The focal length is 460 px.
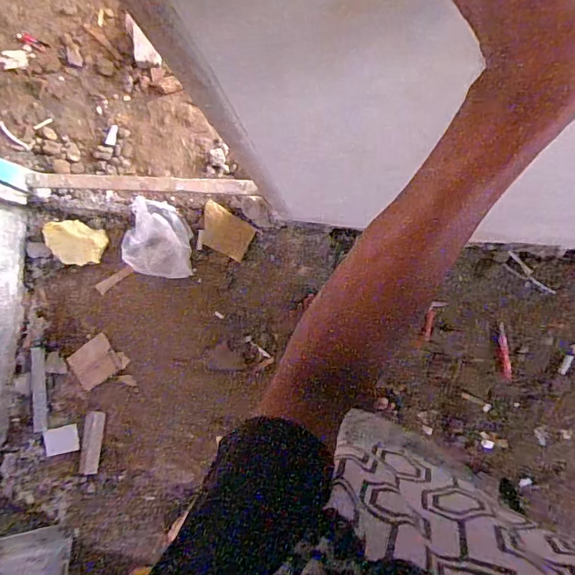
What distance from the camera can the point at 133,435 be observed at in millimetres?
1444

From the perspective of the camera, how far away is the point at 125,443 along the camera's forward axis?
144.3 centimetres

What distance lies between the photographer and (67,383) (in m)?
1.364

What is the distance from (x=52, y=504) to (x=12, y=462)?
0.168m

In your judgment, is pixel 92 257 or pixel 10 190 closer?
pixel 10 190

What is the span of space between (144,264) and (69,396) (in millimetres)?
448

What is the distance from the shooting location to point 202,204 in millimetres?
1423

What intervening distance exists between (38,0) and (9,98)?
1.049 ft

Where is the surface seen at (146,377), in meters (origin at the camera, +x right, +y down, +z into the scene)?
(-0.439, 0.281, 1.443)

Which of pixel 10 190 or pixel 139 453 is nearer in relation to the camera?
pixel 10 190

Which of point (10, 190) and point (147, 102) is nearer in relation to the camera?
point (10, 190)

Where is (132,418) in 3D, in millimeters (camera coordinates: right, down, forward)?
(-479, 403, 1433)

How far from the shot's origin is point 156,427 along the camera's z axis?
1.467m

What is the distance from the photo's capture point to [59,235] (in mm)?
1367

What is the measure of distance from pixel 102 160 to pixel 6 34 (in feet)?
1.650

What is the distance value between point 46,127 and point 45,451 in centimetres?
98.4

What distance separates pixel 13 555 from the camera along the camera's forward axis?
126.5cm

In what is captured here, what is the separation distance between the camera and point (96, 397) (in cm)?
139.2

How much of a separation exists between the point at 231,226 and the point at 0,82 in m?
0.856

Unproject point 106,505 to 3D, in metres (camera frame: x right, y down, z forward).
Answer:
(-0.544, 0.653, 1.390)

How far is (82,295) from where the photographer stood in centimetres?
142.9
